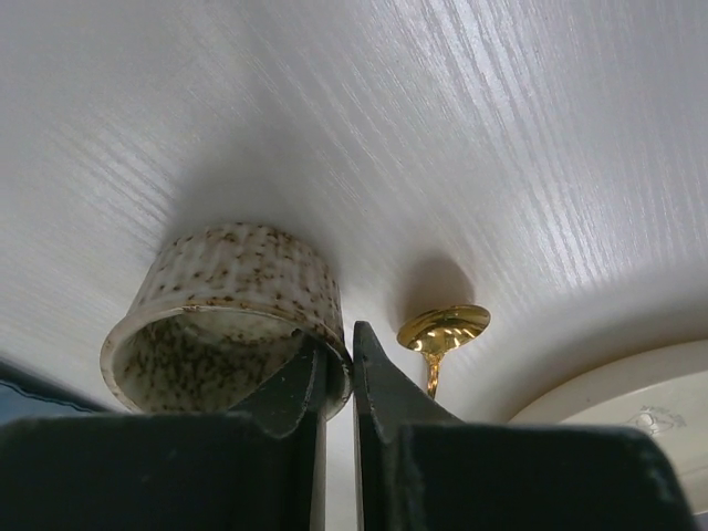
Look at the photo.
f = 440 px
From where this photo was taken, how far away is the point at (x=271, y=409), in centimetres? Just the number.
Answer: 7.6
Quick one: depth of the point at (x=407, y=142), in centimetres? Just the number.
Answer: 12.1
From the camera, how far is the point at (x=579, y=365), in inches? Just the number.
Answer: 8.2
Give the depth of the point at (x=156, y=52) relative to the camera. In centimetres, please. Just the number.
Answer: 9.9
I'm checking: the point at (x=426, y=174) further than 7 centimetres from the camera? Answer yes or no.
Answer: Yes.
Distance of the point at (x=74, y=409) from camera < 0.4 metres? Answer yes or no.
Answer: Yes.
